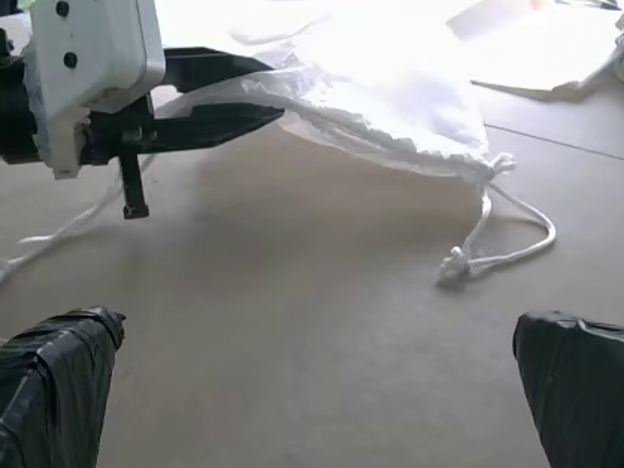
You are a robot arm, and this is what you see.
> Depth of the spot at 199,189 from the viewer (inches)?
13.0 in
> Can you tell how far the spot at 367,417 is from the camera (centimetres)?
20.0 cm
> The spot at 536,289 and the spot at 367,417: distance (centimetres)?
10.7 cm
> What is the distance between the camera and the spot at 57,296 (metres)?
0.246 m
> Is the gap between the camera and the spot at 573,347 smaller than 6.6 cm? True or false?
false
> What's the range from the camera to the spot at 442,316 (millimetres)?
247 mm
